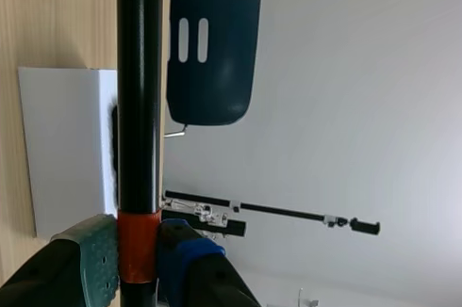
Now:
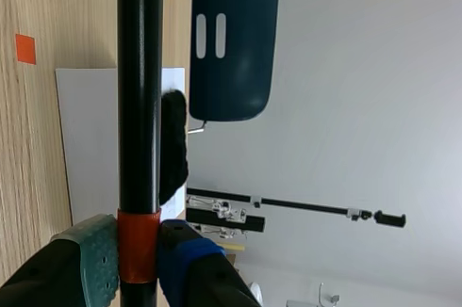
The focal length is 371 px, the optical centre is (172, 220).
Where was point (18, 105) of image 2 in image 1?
out of view
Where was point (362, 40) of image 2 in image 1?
[341, 50]
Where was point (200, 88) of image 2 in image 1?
[181, 92]
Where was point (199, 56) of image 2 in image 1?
[181, 59]
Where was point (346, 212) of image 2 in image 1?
[323, 218]
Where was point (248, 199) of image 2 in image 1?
[227, 203]
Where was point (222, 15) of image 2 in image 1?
[205, 20]
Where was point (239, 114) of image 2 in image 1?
[220, 118]
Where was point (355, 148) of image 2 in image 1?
[335, 155]
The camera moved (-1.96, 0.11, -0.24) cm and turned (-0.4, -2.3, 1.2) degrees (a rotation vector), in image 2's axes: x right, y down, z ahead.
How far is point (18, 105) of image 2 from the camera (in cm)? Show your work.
Same point in image 1: out of view, so can't triangulate
Estimated depth ≈ 27.3 cm
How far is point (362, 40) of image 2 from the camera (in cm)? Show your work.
Same point in image 1: (341, 50)
Lens distortion: small
Without the rotation = (341, 50) rotated by (0.4, 2.3, -1.2) degrees = (356, 40)
Parallax in x = 356 - 362 = -6 px, too small to triangulate
Estimated depth ≈ 109.8 cm
